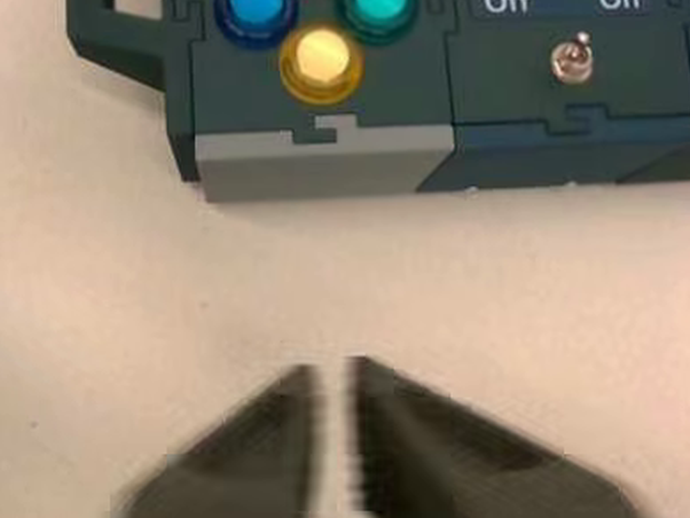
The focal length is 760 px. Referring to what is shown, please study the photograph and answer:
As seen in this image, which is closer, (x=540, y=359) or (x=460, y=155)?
(x=460, y=155)

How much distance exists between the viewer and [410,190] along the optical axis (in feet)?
1.173

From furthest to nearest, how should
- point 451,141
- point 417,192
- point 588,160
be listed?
point 417,192 > point 588,160 > point 451,141

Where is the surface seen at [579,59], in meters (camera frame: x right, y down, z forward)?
(0.091, -0.078, 0.302)

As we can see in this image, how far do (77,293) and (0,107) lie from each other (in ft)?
0.329

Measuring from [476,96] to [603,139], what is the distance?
0.053 meters

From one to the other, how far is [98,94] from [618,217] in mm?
265

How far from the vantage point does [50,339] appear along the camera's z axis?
344mm

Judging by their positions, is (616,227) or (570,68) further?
(616,227)

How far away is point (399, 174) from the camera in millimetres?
325

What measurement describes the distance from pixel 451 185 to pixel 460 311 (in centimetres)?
6.2

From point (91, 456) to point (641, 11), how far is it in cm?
30.4

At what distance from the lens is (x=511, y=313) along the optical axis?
0.373 metres

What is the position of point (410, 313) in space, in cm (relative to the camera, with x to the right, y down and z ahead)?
(3.1, 2.6, 36.7)

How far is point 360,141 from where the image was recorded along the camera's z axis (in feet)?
0.948

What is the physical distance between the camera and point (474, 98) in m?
0.298

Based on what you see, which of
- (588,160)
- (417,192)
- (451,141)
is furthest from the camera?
(417,192)

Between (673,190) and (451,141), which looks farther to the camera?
(673,190)

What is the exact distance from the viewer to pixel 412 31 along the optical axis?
11.72 inches

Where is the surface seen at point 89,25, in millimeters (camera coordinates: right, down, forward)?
(-98, -90, 281)

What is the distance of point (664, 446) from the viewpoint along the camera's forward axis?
37.4 cm

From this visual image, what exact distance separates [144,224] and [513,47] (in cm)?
18.4

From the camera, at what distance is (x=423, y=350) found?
365 millimetres
